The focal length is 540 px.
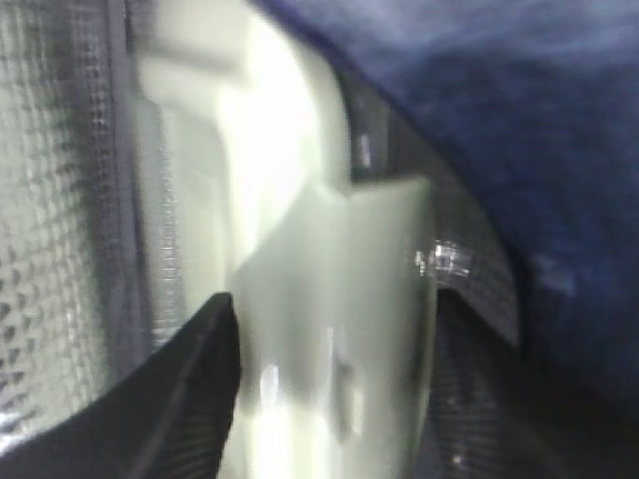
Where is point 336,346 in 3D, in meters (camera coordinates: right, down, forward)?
(0.003, 0.019, 0.098)

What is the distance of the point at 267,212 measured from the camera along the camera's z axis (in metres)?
0.098

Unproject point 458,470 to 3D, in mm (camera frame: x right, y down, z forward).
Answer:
(23, 37, 90)

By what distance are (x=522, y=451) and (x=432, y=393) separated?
0.040 m

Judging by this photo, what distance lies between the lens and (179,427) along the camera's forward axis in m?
0.074

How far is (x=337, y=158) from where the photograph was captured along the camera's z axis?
0.294 feet

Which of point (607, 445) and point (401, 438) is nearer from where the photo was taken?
point (607, 445)

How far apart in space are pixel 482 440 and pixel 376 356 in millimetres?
29

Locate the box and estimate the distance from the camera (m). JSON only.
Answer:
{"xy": [312, 300], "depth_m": 0.097}

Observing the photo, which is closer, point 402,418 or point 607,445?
point 607,445

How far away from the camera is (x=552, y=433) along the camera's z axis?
0.225 feet

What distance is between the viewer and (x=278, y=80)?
9.2cm

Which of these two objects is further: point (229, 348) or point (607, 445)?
point (229, 348)

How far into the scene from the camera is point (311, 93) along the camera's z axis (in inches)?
3.48

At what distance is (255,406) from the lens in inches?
4.53

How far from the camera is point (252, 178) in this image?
0.322ft

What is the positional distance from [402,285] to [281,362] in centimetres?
2.8
